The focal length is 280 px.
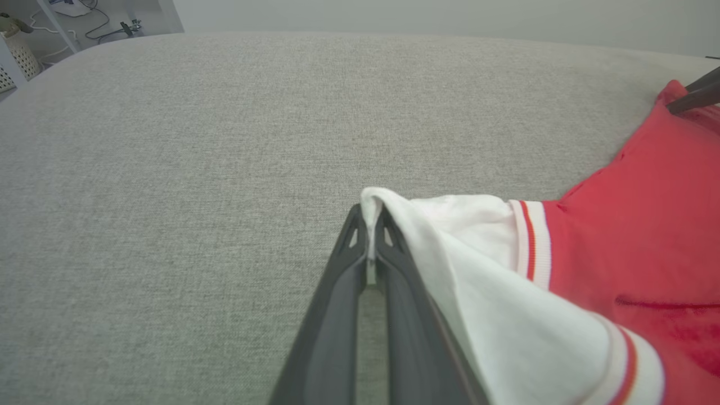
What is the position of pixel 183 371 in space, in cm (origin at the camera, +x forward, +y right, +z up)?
(11.0, -7.3, -7.4)

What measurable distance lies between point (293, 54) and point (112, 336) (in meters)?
0.26

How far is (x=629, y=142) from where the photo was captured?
0.20 metres

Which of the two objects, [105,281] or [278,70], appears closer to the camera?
[105,281]

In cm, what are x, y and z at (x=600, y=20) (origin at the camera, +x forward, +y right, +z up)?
(51.0, 47.1, 33.8)

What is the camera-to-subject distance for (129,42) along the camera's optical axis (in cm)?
31.0

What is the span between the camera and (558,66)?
28.1cm

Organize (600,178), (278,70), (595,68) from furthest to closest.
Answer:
(595,68)
(278,70)
(600,178)

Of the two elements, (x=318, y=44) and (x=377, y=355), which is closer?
(x=377, y=355)

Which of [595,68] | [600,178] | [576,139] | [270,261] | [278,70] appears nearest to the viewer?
[270,261]

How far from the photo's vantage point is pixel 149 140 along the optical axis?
0.19 meters

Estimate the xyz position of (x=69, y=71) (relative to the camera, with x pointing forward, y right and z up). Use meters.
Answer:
(0.263, -0.297, 0.124)

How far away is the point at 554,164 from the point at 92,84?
1.282 ft

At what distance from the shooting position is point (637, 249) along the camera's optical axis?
132 millimetres

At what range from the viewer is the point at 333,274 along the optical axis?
0.240 ft

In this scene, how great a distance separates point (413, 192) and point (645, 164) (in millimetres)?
163

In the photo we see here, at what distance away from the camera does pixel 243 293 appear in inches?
5.03

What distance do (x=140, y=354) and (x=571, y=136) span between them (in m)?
0.29

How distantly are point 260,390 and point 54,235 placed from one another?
144mm

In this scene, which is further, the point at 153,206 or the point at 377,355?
the point at 153,206

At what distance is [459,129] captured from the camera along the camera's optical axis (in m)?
0.20

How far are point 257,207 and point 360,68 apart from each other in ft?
0.55

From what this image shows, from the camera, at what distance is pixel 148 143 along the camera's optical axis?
0.607 feet
